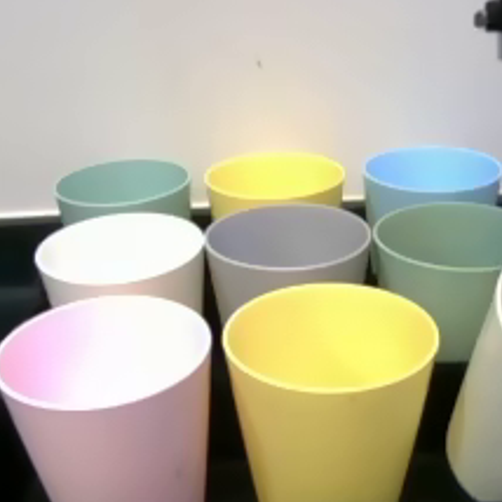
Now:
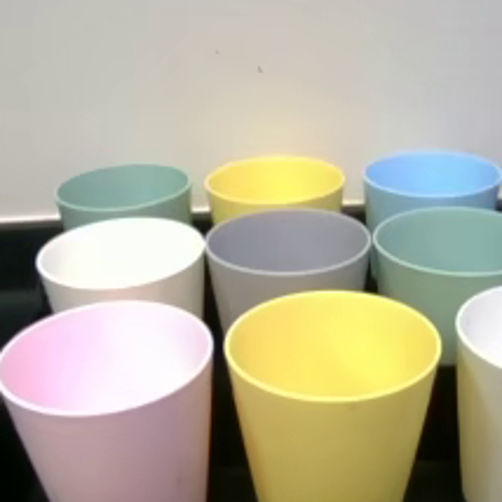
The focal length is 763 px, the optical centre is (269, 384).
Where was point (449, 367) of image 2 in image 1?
[447, 360]
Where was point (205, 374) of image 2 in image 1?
[203, 367]
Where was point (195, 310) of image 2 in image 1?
[194, 305]
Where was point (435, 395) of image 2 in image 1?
[432, 387]
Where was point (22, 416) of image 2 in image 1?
[20, 411]
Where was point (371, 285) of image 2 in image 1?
[371, 279]
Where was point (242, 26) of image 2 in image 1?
[241, 21]
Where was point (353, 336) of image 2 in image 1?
[352, 331]
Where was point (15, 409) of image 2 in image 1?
[13, 404]
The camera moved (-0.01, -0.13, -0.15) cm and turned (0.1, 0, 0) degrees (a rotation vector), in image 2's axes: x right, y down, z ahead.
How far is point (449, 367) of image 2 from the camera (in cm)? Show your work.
In image 1: (447, 360)
Lens distortion: small
With the camera's turn undone = (447, 360) rotated by (-0.1, 0, 0) degrees = (447, 361)
Disparity in y = 361 - 367 = -6 px, too small to triangulate
Depth ≈ 31.8 cm
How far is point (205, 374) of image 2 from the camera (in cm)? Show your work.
In image 1: (203, 367)
Lens distortion: small
With the camera's turn undone = (203, 367) rotated by (-0.1, 0, 0) degrees = (203, 368)
Disparity in y = 368 - 374 = -6 px, too small to triangulate
Depth ≈ 26.0 cm
